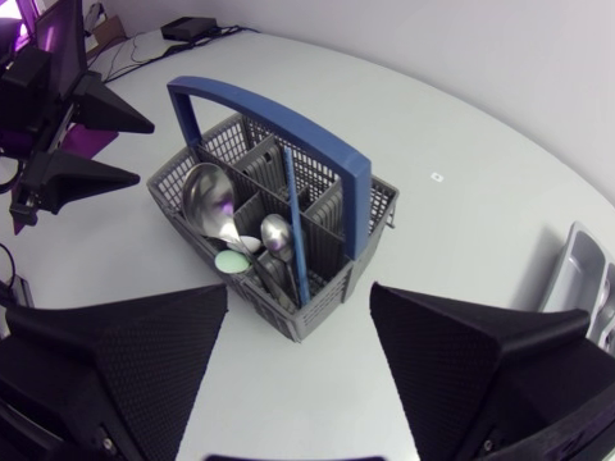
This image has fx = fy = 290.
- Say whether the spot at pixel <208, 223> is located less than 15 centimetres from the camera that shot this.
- No.
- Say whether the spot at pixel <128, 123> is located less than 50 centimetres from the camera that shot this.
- Yes.
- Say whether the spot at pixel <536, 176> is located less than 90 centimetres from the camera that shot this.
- Yes.
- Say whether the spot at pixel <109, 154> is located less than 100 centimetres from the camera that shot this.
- Yes.
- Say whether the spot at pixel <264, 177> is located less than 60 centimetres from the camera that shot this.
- Yes.
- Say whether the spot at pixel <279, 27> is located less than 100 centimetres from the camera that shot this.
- Yes.
